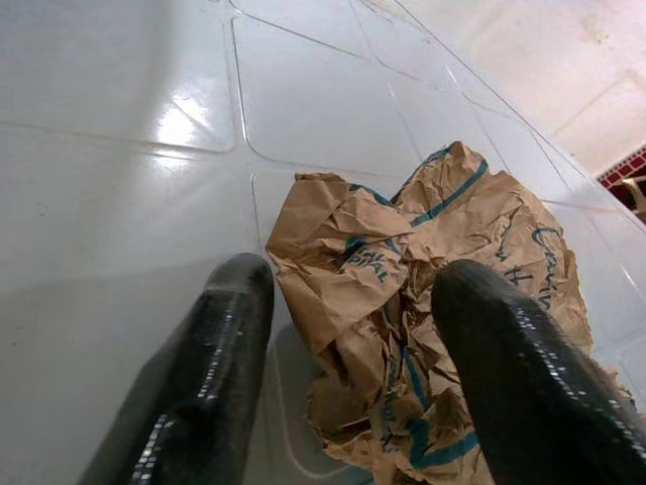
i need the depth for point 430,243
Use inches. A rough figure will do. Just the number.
5

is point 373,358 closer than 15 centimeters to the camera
yes

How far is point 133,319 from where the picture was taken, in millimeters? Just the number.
94

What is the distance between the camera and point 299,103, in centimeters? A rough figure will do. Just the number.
19

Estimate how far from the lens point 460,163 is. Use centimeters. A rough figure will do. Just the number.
16

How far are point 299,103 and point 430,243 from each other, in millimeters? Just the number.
95

